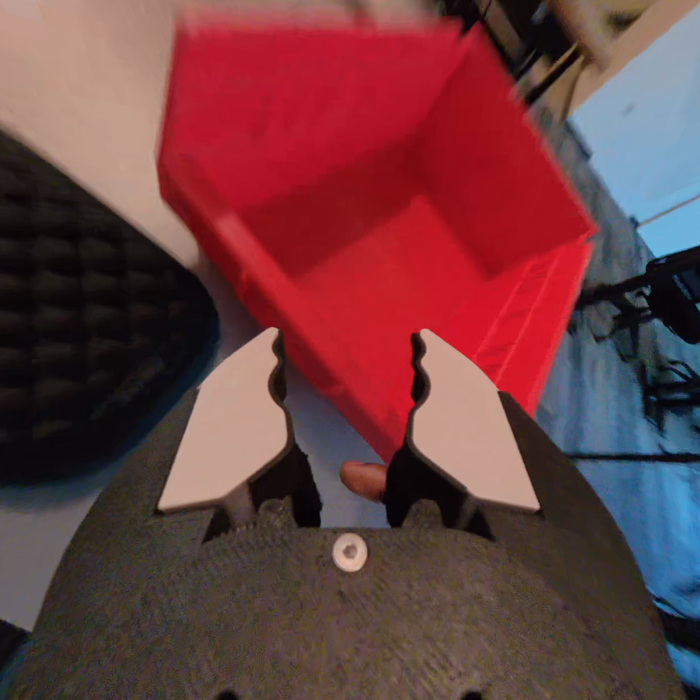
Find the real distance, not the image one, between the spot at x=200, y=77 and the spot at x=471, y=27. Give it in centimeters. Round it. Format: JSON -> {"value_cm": 176}
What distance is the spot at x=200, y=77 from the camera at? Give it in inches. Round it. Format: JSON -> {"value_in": 5}
